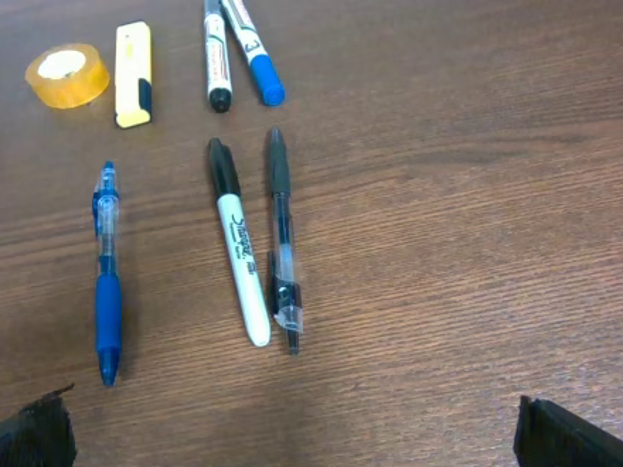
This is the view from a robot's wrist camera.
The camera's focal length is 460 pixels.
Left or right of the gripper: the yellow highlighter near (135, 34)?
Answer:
Left, that's it.
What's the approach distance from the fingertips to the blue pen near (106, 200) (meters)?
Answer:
0.180 m from the fingertips.
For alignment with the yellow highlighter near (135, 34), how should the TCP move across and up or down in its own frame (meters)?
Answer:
Move 0.127 m left and 0.078 m up.
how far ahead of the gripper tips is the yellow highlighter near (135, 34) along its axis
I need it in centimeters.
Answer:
About 31.4 cm.
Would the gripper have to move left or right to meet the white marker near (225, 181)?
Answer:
Confirmed: left.
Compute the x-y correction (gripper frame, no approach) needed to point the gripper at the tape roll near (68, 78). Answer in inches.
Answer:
Move the gripper 6.5 in left and 2.0 in up.
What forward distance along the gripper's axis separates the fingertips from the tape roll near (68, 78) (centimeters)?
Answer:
Still 27.2 cm.
